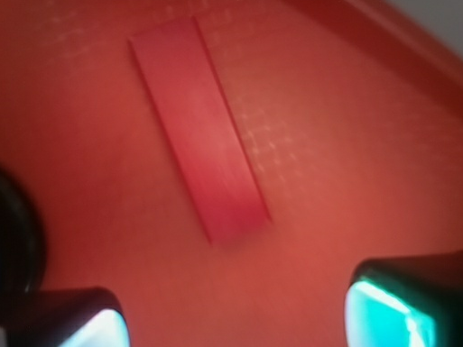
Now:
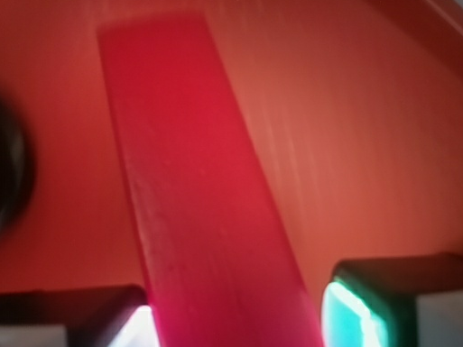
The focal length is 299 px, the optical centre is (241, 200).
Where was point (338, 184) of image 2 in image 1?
[340, 235]
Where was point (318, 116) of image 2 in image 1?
[319, 176]
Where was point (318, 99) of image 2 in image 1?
[318, 160]
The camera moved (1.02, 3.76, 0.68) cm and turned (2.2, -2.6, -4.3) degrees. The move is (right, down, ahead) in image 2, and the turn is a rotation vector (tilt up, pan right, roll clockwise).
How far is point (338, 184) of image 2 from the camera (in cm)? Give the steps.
Same point in image 1: (340, 235)
Lens distortion: small
Corrected for the turn = (340, 235) rotated by (-2.2, 2.6, 4.3) degrees = (352, 255)
Parallax in y = 255 - 184 = 71 px
Pixels from centre = 255 - 200 = 55 px
Depth = (focal length * move down - pixels from centre * move ahead) / parallax = (299 * 3.76 - 55 * 0.68) / 71 = (1124.24 - 37.4) / 71 = 1086.84 / 71 = 15.3 cm
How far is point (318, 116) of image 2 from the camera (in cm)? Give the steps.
Same point in image 1: (319, 176)
Lens distortion: small
Corrected for the turn = (319, 176) rotated by (-2.2, 2.6, 4.3) degrees = (335, 194)
Parallax in y = 194 - 116 = 78 px
Pixels from centre = 194 - 200 = -6 px
Depth = (focal length * move down - pixels from centre * move ahead) / parallax = (299 * 3.76 - (-6) * 0.68) / 78 = (1124.24 - (-4.08)) / 78 = 1128.32 / 78 = 14.5 cm
